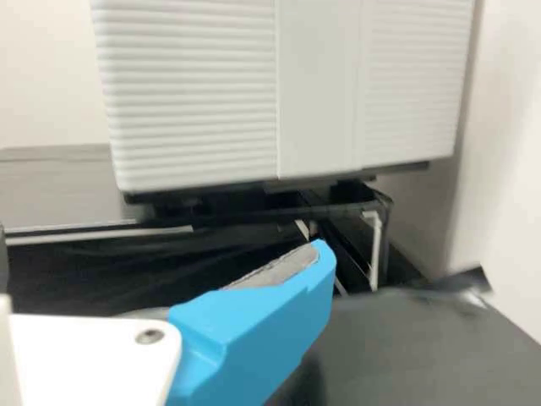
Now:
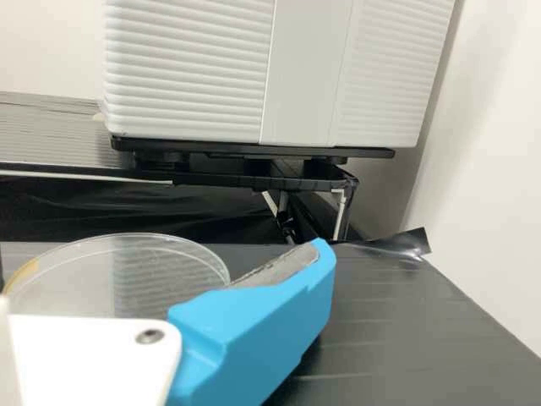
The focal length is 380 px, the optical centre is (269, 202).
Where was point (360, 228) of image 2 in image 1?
[401, 246]
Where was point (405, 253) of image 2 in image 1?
[461, 294]
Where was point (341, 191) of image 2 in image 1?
[375, 215]
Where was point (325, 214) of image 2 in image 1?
[360, 237]
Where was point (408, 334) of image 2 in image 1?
out of view
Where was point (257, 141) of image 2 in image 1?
[275, 176]
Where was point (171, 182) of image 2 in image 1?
[190, 227]
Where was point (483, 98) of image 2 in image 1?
[523, 94]
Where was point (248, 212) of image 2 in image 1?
[279, 238]
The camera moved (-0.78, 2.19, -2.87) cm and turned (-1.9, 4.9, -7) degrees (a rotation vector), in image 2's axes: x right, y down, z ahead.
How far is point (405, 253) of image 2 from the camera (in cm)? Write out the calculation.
Match in image 1: (461, 294)
Lens distortion: small
Without the rotation = (461, 294) rotated by (1.9, -4.9, 7) degrees = (409, 297)
Disparity in y = 297 - 253 = 44 px
Pixels from centre = 297 - 202 = 95 px
Depth = (focal length * move down - pixels from centre * move ahead) / disparity = (380 * 2.19 - 95 * (-2.87)) / 44 = (832.2 - (-272.65)) / 44 = 1104.85 / 44 = 25.1 cm
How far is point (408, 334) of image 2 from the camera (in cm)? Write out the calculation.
Match in image 1: out of view, so can't triangulate
Estimated depth ~ 16.7 cm
